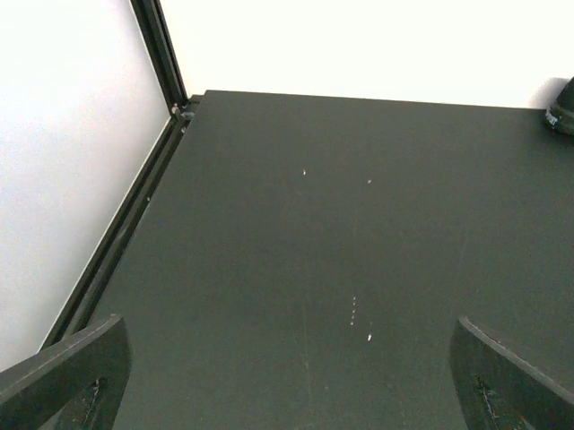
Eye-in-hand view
Point (221, 21) lies at roughly 50.8 cm from the camera.
From where the picture was taken, point (220, 391) is about 30.7 cm away.
Point (419, 207) sits 42.6 cm from the camera.
From the lens, point (344, 23) is about 48.6 cm away.
